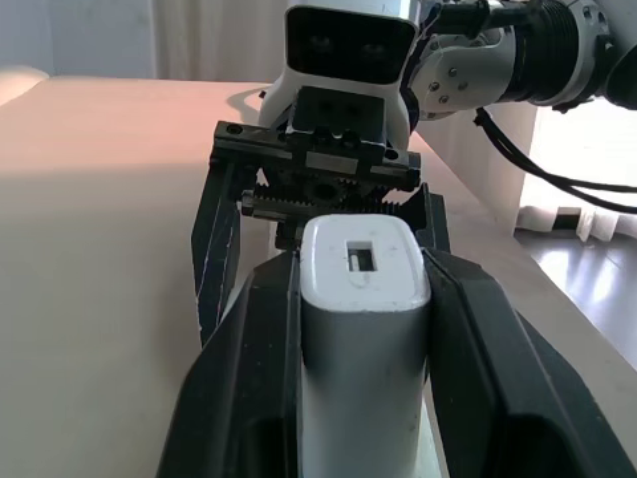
Which is at a greater distance from the camera, the point at [296, 328] or the point at [597, 11]?
1: the point at [597, 11]
2: the point at [296, 328]
1: the point at [597, 11]
Find out if the point at [270, 178] is farther than 40 cm from the camera
1: Yes
2: No
2: No
Kindly provide the distance between the white charger at [361, 372] and the point at [29, 85].
1: 63.2 cm
2: 181.9 cm
3: 127.9 cm
4: 89.9 cm
1: 63.2 cm
How far back from the lens is the white charger at [361, 372]?
1: 6.3 cm
2: 9.0 cm
2: 9.0 cm
How much distance separates the camera from the point at [311, 89]?
1: 19.0 cm
2: 12.0 cm
3: 7.6 cm
4: 30.0 cm
1: 19.0 cm
What distance separates the point at [296, 328] from the point at [372, 291]?
1: 1.8 cm
2: 7.4 cm
3: 14.9 cm
4: 3.6 cm
1: 1.8 cm
